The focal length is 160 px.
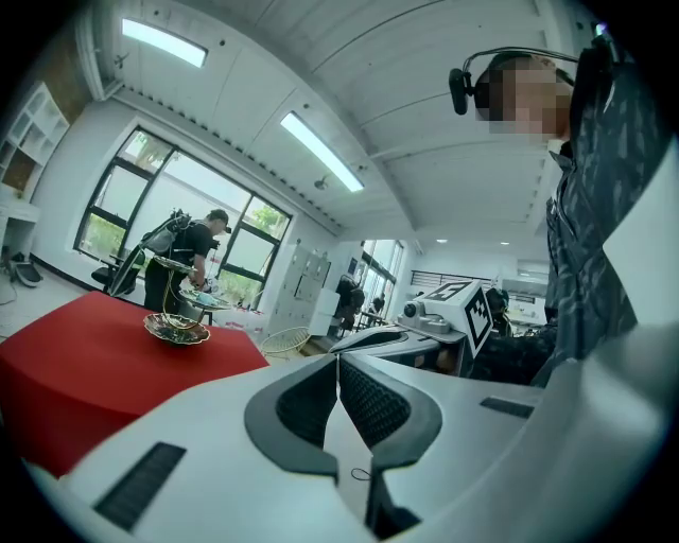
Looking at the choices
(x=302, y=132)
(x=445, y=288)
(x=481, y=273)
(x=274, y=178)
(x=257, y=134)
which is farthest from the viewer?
(x=481, y=273)

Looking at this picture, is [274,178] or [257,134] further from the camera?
[274,178]

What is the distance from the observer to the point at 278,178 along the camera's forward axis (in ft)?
8.816

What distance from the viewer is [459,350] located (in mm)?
135

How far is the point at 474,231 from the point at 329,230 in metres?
2.986

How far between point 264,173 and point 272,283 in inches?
81.67

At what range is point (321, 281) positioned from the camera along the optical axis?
3340mm

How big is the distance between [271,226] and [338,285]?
207.2 cm

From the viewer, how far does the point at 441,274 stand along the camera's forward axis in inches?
170.02

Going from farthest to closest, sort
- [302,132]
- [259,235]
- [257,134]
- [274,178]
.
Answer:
[259,235]
[274,178]
[257,134]
[302,132]

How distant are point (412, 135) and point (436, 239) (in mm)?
1788

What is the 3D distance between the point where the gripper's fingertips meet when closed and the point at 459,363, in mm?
127

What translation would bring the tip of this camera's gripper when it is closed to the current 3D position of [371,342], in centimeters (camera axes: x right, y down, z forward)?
(3.3, 3.1, 7.3)

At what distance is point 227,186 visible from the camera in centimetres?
245.3

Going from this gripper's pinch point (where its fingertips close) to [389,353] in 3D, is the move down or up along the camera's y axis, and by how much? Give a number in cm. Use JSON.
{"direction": "down", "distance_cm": 2.2}

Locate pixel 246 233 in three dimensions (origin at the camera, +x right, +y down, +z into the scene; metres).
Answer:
(-1.780, -0.758, 2.828)

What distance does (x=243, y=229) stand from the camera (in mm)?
2768

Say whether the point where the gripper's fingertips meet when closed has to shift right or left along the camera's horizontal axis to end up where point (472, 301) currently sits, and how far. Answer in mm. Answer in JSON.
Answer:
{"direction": "right", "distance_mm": 139}

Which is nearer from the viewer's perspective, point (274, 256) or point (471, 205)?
point (471, 205)

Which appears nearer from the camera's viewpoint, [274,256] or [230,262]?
[230,262]

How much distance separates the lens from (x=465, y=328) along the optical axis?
134mm

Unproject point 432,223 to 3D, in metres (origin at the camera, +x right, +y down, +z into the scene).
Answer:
(1.690, -0.890, 2.571)

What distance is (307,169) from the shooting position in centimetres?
229.6

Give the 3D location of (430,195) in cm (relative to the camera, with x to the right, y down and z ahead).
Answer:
(135.1, -113.4, 203.3)

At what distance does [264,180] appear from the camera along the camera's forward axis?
2.526 meters

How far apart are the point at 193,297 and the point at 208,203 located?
2.884 meters

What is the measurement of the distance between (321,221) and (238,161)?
208.0cm
